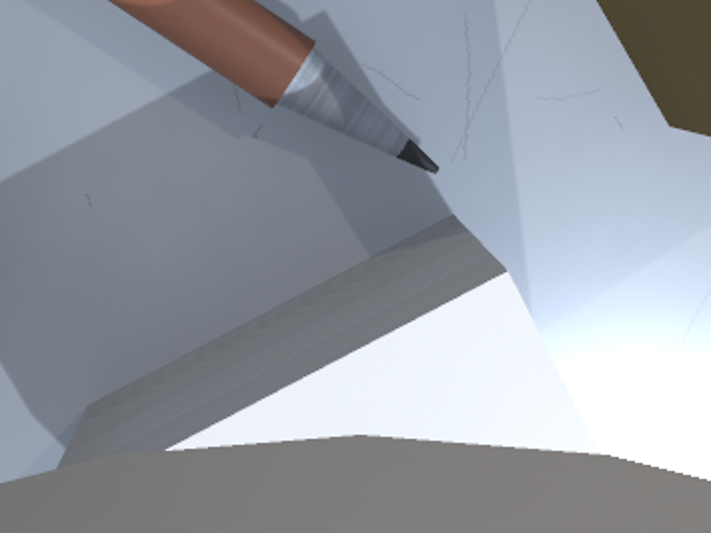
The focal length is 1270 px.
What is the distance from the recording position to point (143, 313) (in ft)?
0.887

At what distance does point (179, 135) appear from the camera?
26.4cm

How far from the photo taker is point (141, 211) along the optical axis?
0.266 meters

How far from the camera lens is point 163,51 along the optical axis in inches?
10.26

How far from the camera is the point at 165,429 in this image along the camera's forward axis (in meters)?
0.221

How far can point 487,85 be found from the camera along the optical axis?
0.873 feet

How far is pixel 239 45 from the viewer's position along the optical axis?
0.245m

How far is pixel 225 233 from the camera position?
26.8 centimetres

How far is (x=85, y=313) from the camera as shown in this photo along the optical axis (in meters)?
0.270

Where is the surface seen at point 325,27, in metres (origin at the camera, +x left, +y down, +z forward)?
(0.006, -0.049, 0.262)
